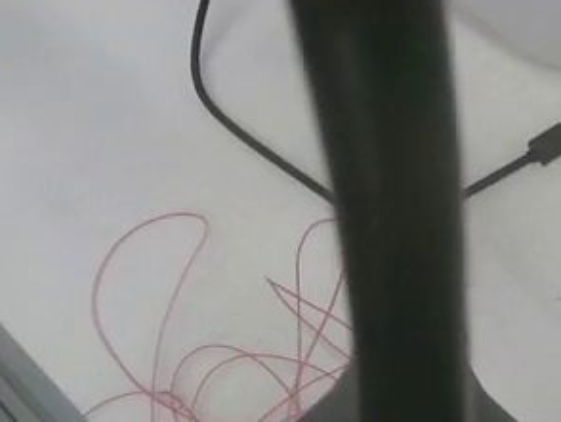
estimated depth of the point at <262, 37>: 57.7 centimetres
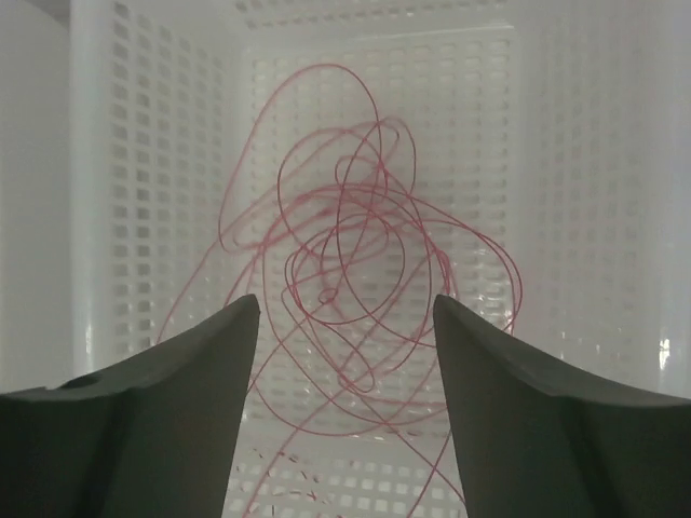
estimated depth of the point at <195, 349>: 9.7 centimetres
